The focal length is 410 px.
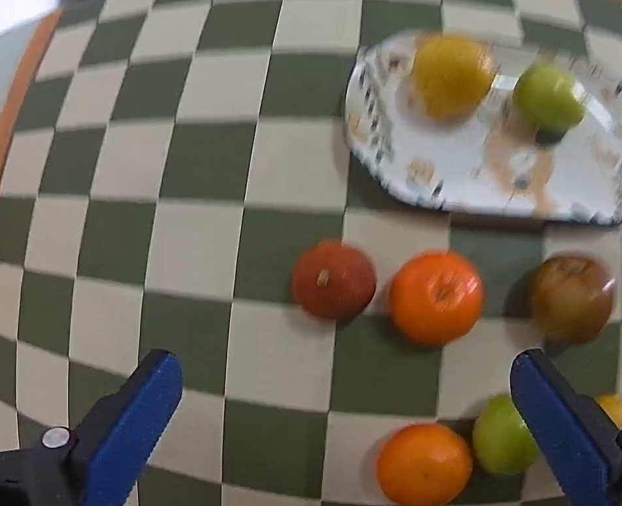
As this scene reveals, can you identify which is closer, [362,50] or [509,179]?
[509,179]

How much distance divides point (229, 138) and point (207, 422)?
231 mm

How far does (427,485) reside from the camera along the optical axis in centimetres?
21.6

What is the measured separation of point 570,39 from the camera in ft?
0.990

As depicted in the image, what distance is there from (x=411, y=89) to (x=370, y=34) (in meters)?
0.076

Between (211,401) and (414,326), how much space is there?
16.5cm

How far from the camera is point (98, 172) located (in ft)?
1.113

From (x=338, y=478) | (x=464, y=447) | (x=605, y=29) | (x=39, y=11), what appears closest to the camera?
(x=464, y=447)

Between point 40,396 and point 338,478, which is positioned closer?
point 338,478

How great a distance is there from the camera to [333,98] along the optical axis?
0.320m

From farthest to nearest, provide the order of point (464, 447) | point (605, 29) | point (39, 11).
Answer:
point (39, 11)
point (605, 29)
point (464, 447)

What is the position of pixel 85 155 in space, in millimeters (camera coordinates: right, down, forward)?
(-225, -93, 346)

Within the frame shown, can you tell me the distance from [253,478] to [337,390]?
0.328 ft

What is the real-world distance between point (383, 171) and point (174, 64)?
23.8cm

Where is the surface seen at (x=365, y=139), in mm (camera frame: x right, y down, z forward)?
(40, -84, 289)

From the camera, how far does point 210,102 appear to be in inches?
13.18

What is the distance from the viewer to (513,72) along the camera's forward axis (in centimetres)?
29.0

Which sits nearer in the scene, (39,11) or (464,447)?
(464,447)

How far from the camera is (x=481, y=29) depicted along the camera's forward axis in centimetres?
31.5

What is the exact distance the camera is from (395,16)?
32.8 cm

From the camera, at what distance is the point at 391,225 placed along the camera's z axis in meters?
0.295

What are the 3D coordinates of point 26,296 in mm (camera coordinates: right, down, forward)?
(-287, 47, 329)

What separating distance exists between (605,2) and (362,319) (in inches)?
17.78
